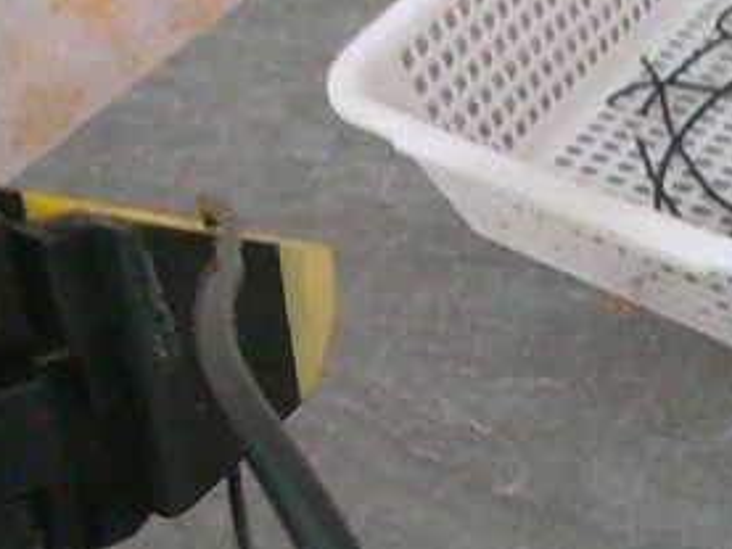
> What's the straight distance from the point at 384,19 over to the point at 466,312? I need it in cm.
About 13.6 centimetres apart.
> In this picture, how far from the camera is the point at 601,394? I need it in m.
Close to 0.422 metres.
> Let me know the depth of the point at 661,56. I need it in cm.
The depth is 54.6 centimetres.
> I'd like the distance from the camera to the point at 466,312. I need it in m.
0.474 metres from the camera.
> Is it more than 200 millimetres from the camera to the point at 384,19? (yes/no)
yes
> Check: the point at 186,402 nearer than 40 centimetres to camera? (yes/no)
yes
